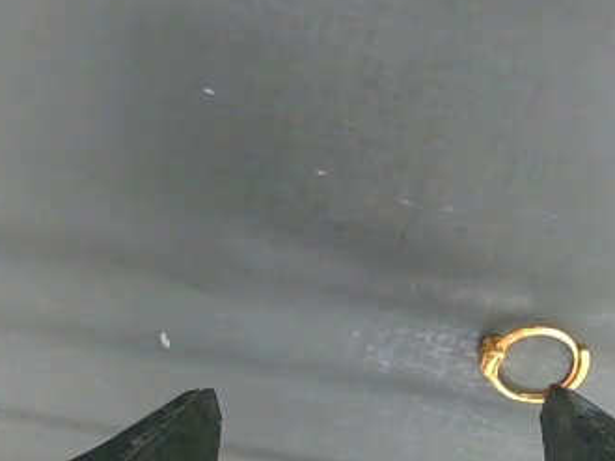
<question>Depth estimate for the bench seen at x=328, y=90, please. Give it in cm.</question>
<answer>15.0 cm</answer>
<question>What distance is there between the surface at x=524, y=30 and the bench seen at x=328, y=90 in cm?</question>
<answer>3.9 cm</answer>
<question>Please tell me the depth of the surface at x=323, y=139 as seen from the camera. Give it in cm.</question>
<answer>15.4 cm</answer>
